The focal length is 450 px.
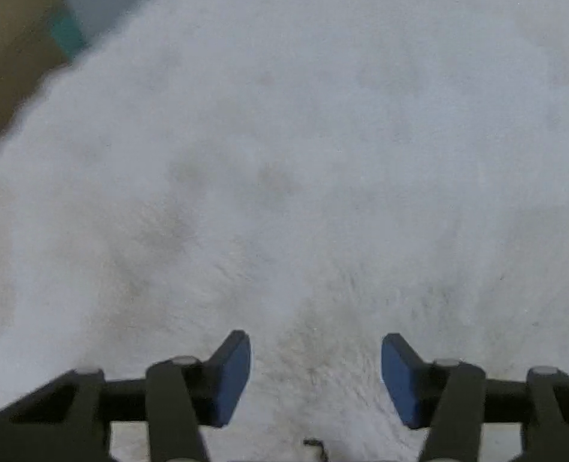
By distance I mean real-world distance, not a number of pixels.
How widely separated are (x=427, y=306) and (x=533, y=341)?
0.063 metres

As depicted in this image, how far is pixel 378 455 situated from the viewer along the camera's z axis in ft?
0.644

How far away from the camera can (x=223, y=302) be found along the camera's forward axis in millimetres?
276

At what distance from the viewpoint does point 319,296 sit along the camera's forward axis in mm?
261

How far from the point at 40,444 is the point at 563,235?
0.918ft

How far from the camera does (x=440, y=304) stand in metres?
0.236

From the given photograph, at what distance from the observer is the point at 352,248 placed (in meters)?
0.275

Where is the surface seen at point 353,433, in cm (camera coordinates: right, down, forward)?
(3.4, 10.2, 20.6)

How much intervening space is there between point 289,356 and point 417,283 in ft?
0.277

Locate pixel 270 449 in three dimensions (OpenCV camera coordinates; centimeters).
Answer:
(-0.9, 11.3, 21.3)

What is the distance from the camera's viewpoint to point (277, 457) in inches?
8.24

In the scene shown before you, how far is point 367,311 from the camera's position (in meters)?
0.246

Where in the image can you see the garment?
(316, 447)

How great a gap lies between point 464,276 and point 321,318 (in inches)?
3.42

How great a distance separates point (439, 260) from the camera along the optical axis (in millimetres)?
253
